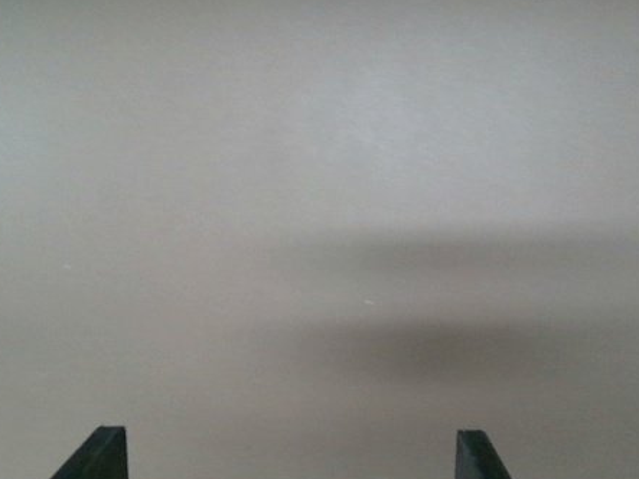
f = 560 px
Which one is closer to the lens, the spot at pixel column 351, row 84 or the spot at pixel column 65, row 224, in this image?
The spot at pixel column 351, row 84.

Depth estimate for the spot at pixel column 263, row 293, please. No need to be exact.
19 inches.

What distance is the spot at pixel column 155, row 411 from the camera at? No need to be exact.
20 inches.

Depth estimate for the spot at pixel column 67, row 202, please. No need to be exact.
20 inches.

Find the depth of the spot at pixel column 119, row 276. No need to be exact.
20 inches.

